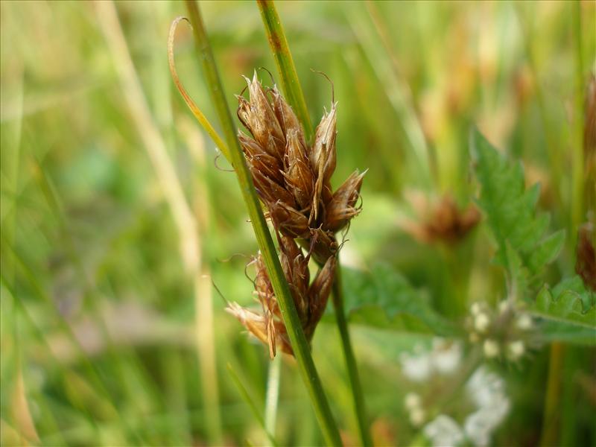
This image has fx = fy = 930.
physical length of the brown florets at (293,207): 1.8 cm.
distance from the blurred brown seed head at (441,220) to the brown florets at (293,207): 4.4 cm.
